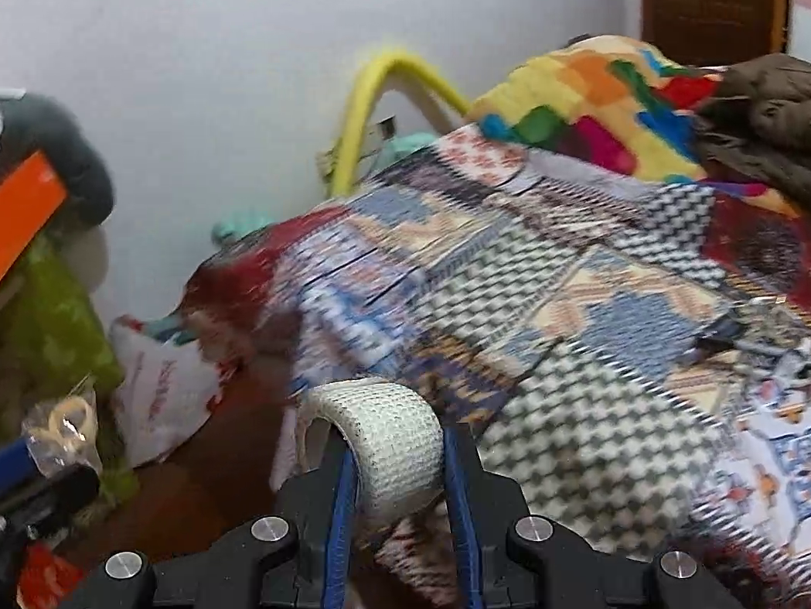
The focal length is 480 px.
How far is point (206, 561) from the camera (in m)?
0.07
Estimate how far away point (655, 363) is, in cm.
41.3
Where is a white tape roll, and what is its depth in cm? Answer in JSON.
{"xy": [391, 432], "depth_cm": 11.0}
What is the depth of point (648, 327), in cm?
44.8
